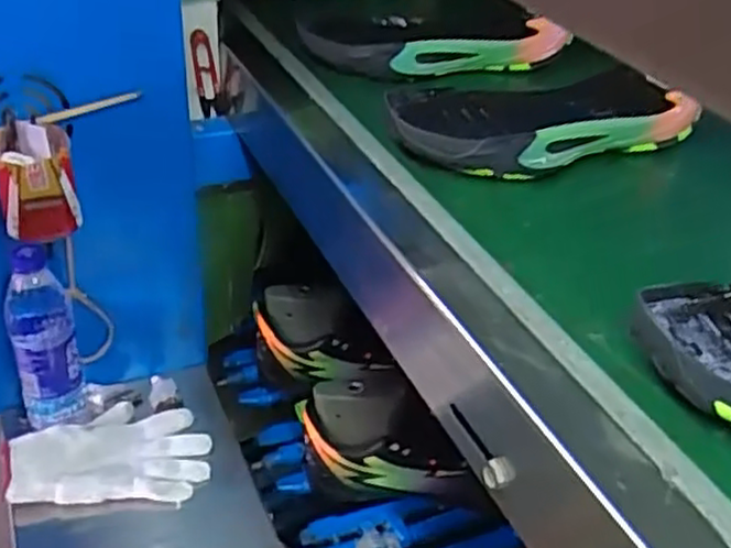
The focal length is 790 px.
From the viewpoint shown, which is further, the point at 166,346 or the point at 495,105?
the point at 166,346

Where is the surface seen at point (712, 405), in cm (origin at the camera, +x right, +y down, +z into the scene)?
(16.3, 6.2, 38.1)

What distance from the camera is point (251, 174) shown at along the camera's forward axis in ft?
2.692

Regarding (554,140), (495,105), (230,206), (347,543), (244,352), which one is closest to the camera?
(554,140)

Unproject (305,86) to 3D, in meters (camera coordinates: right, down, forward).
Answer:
(-0.053, -0.167, 0.704)

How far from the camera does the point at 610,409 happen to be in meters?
0.406

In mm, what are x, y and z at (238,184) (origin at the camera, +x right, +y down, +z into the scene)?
(-134, -95, 833)

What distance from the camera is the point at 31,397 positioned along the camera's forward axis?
802 millimetres

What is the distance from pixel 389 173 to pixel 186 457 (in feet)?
1.341

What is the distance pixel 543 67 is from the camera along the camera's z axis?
29.92 inches

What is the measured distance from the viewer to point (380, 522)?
32.24 inches

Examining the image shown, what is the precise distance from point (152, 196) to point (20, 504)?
1.086ft

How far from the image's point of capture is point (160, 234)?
0.845 metres

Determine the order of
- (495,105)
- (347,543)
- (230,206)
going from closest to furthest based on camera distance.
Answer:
(495,105) → (347,543) → (230,206)

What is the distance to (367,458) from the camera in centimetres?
80.4

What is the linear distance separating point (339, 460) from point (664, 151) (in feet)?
1.386

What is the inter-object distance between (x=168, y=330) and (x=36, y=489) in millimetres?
225

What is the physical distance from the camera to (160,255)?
858mm

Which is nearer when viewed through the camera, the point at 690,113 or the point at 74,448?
the point at 690,113

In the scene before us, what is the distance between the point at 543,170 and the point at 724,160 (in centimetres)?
19.5

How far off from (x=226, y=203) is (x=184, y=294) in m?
0.114

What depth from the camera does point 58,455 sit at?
30.97 inches

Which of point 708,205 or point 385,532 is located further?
point 385,532
